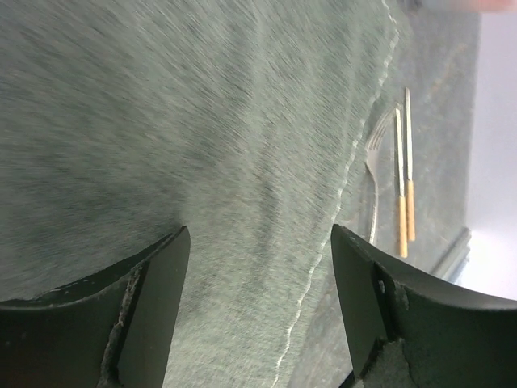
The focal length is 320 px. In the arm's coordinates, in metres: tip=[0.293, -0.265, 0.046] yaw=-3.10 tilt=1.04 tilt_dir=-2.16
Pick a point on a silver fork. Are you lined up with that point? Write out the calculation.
Silver fork: pixel (374, 141)
Going straight down, the gripper lands at: (214, 224)
Error right in the image ≈ 0.187 m
Error up in the image ≈ 0.052 m
Image right, in the arm's axes = (cos(yaw), sin(yaw)) = (cos(-3.10), sin(-3.10)) = (-0.999, -0.042)
Image up, in the arm's axes = (-sin(yaw), cos(yaw)) = (0.042, -0.999)
Move = error right * image right + error up * image up = 0.187 * (-0.999, -0.042) + 0.052 * (0.042, -0.999) = (-0.185, -0.060) m
Target = tip + move = (0.293, -0.265) + (-0.185, -0.060) = (0.108, -0.325) m
Distance to move = sqrt((-0.185)^2 + (-0.060)^2) = 0.194 m
Lined up (within 0.02 m)? 0.194 >= 0.02, so no
